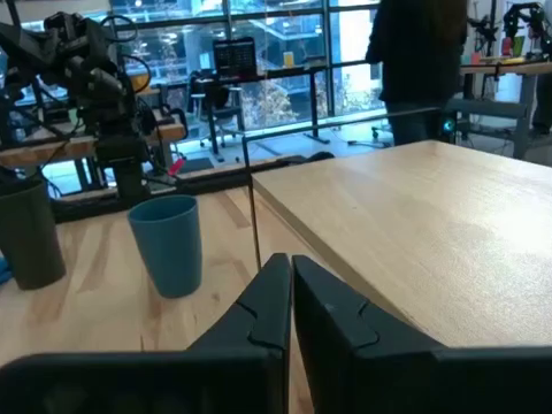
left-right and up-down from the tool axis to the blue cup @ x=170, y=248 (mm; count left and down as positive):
(108, 126)
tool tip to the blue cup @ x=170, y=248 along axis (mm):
261
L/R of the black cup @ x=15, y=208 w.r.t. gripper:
left
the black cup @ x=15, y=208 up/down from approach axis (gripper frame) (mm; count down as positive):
101
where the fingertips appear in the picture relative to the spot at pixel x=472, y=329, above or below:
above
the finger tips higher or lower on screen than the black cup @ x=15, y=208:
lower
